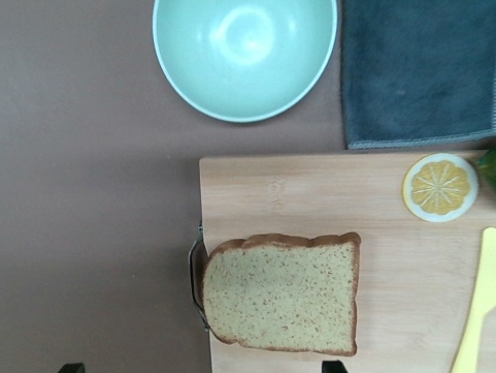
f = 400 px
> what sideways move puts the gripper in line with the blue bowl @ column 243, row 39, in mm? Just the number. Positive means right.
+23
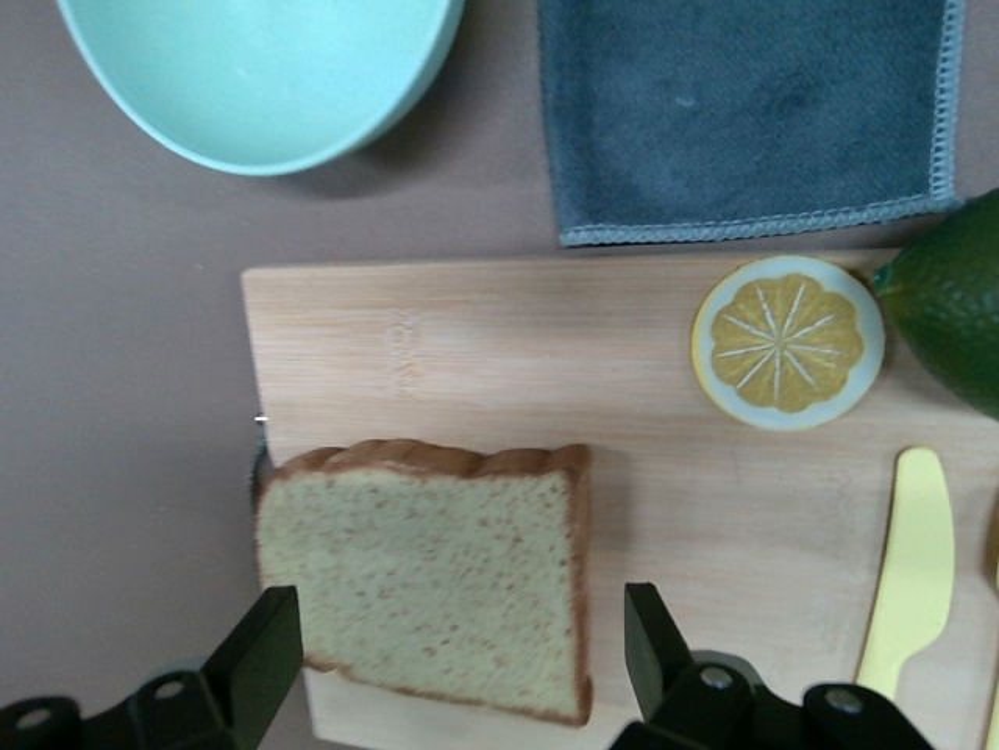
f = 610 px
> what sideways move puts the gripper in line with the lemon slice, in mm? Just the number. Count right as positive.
+104
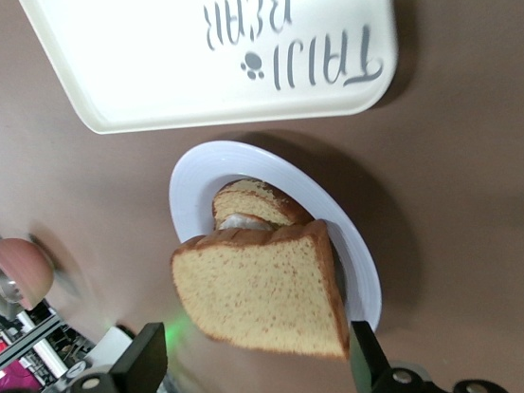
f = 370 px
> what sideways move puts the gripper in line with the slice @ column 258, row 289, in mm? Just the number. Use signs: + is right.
-7
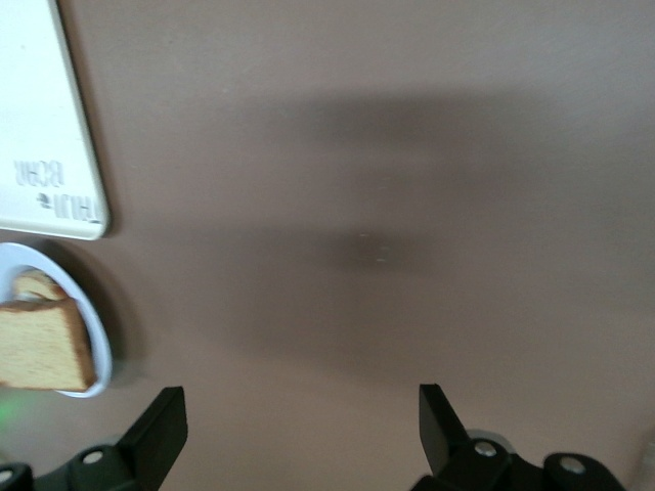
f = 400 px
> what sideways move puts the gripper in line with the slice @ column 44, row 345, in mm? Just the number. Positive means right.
-319
